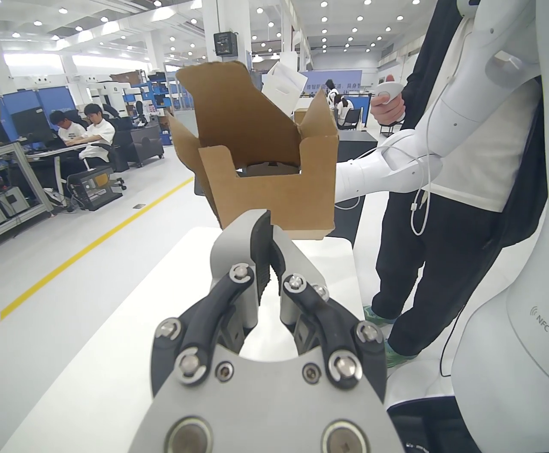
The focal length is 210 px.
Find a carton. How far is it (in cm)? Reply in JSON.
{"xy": [269, 153], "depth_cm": 17.0}
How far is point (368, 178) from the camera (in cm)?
43.7
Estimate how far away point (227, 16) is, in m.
4.985
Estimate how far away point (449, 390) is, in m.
0.582
